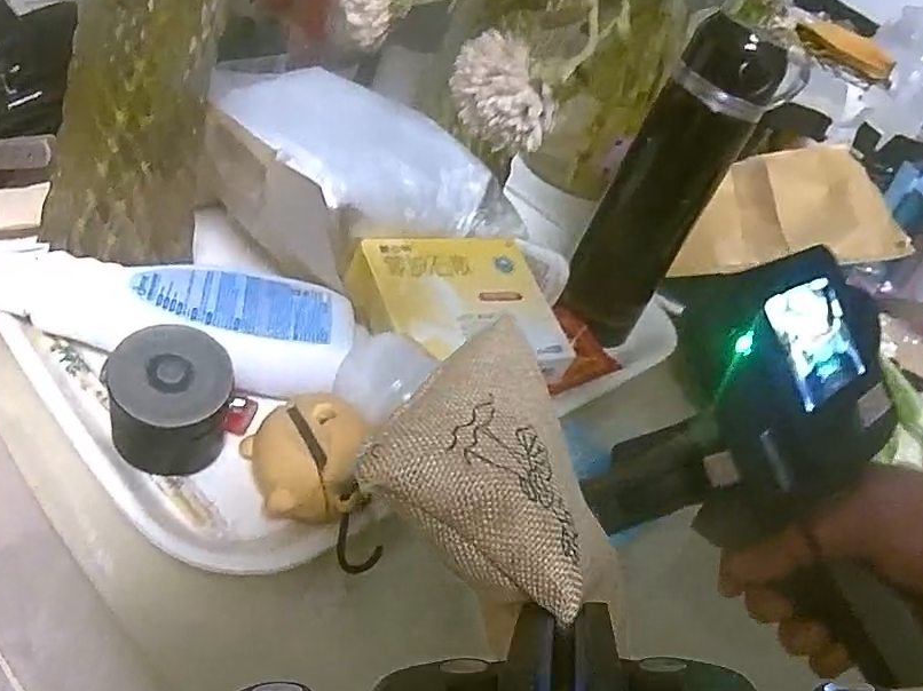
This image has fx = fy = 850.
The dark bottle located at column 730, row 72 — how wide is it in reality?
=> ~60 mm
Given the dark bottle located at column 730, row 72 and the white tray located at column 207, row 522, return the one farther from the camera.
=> the dark bottle
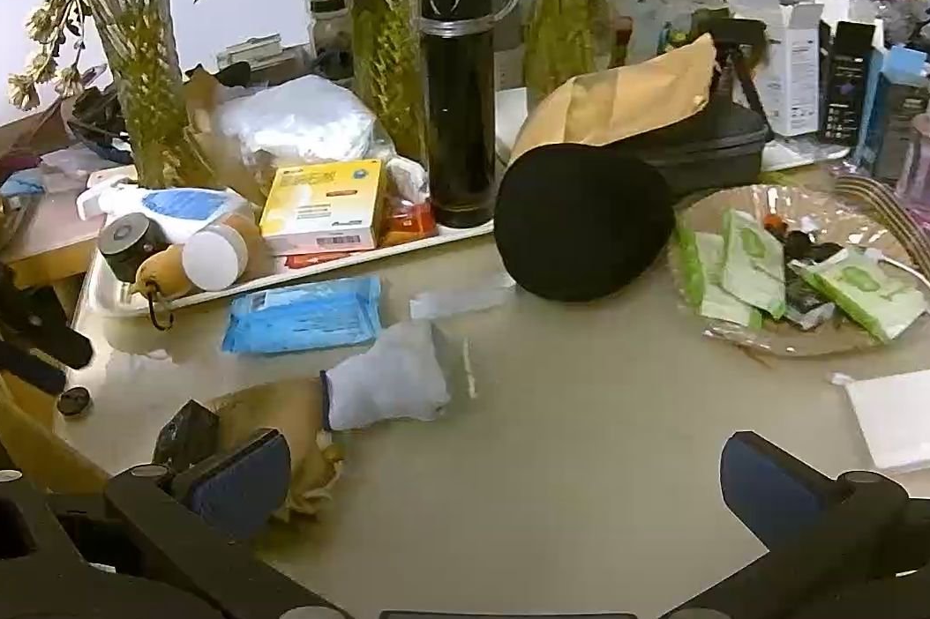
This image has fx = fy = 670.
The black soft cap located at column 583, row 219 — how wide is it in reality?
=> ~141 mm
